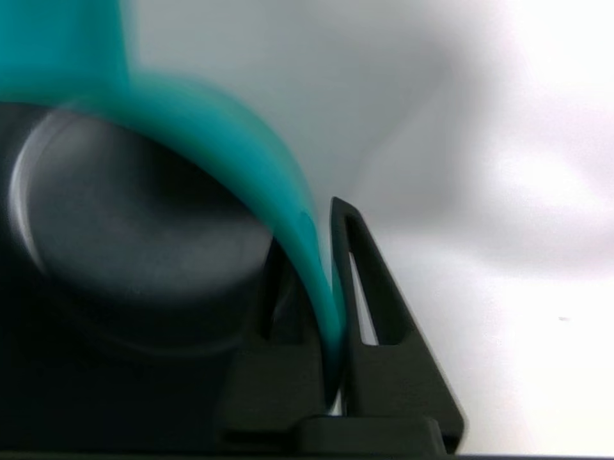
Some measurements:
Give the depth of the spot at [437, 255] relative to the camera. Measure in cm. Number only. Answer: 16.5
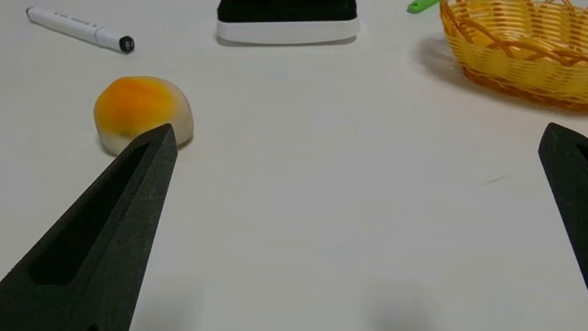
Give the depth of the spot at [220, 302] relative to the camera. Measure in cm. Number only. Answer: 23.2
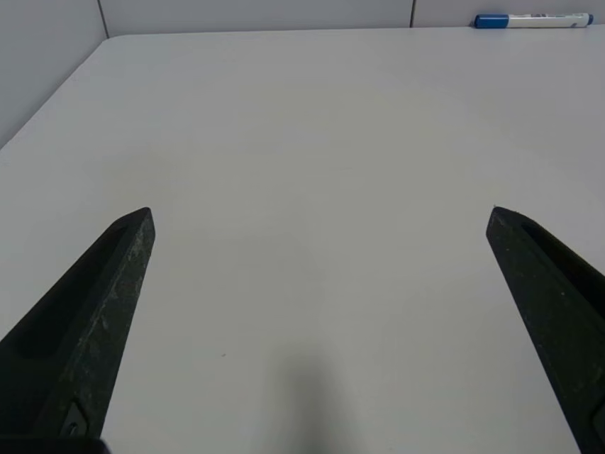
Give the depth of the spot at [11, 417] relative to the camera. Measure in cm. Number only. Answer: 6.1
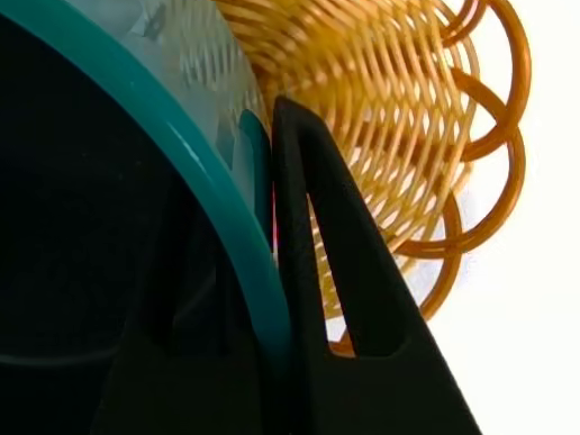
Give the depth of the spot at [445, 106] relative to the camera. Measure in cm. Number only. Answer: 16.6
